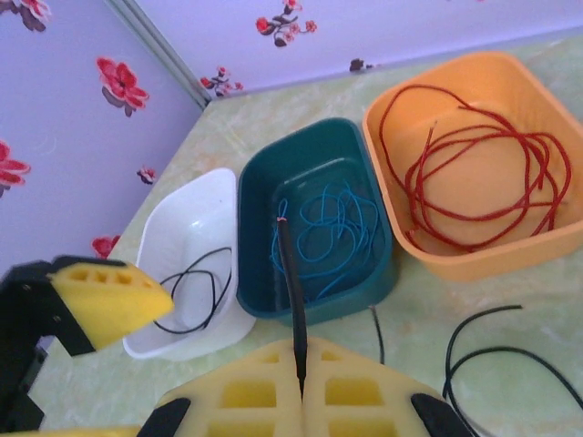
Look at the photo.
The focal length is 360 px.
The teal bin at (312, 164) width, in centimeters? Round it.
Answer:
16 centimeters.
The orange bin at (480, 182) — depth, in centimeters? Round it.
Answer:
36 centimeters.
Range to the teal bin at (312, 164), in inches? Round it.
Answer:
19 inches.
